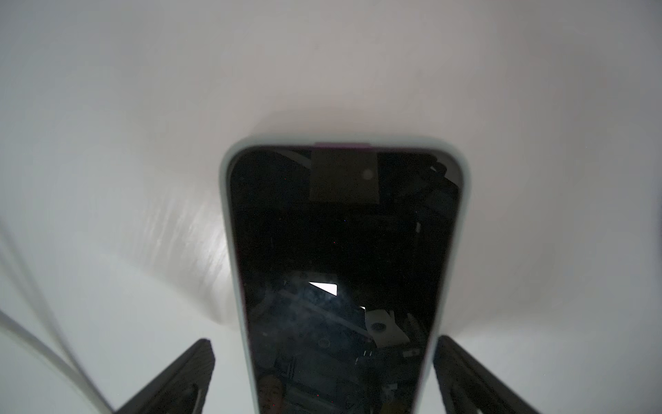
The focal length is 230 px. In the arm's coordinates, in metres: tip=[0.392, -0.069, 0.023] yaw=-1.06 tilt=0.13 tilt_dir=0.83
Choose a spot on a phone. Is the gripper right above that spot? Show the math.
Phone: at (343, 233)
Where the gripper would land: (326, 334)
Error right in the picture ≈ 0.007 m
Error up in the picture ≈ 0.044 m
Picture right, in the arm's axes = (cos(yaw), sin(yaw)) = (cos(-1.06), sin(-1.06)) = (0.489, -0.872)
Picture up, in the arm's axes = (-sin(yaw), cos(yaw)) = (0.872, 0.489)
Move = error right · picture right + error up · picture up = 0.007 · (0.489, -0.872) + 0.044 · (0.872, 0.489) = (0.042, 0.015) m
Target = tip + move = (0.392, -0.069) + (0.042, 0.015) = (0.434, -0.054) m
Distance to move = √(0.042² + 0.015²) = 0.045 m
Lined up (within 0.02 m)? 0.045 ≥ 0.02, so no
